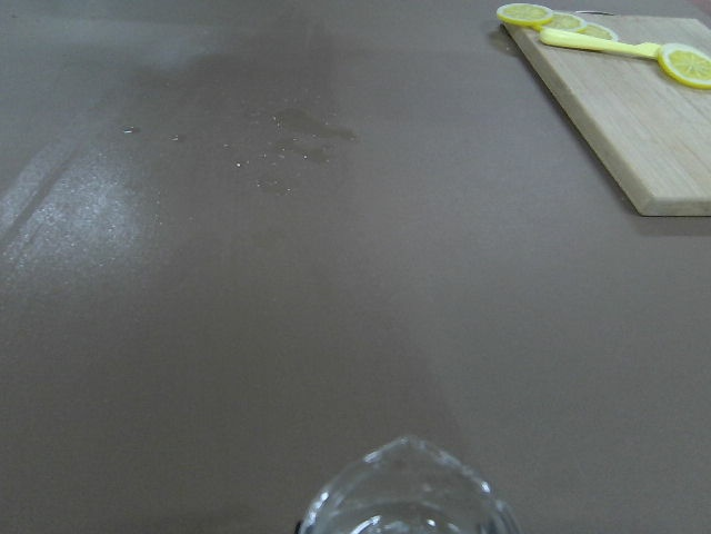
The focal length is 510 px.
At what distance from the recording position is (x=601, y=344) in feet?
0.911

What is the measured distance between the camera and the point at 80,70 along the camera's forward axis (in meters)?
0.419

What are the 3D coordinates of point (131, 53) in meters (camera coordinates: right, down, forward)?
(-0.196, -0.184, 0.447)

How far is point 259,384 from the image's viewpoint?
24.1 centimetres

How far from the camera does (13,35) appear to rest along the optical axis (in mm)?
451

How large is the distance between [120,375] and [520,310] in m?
0.209

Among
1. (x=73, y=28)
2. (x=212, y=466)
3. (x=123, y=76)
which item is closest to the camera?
(x=212, y=466)

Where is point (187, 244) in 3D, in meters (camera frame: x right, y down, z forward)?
(-0.098, -0.012, 0.298)

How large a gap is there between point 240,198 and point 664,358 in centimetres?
26.3

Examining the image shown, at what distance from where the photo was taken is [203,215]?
0.317 m

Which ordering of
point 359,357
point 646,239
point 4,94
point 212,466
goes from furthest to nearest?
1. point 4,94
2. point 646,239
3. point 359,357
4. point 212,466

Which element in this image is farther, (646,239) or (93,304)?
(646,239)

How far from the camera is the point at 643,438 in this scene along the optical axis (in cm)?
24.1

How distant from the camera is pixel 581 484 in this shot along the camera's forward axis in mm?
224

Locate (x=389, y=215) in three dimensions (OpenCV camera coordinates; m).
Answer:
(0.021, -0.032, 0.333)

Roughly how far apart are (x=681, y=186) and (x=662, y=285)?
8.9 centimetres

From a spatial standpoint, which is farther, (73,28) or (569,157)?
(73,28)

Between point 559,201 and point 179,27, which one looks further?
point 179,27

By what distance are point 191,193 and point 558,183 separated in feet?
0.845

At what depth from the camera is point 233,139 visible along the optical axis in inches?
14.73

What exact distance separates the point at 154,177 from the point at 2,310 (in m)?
0.122

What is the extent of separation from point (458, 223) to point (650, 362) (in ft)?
0.442

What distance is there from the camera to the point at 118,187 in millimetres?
326
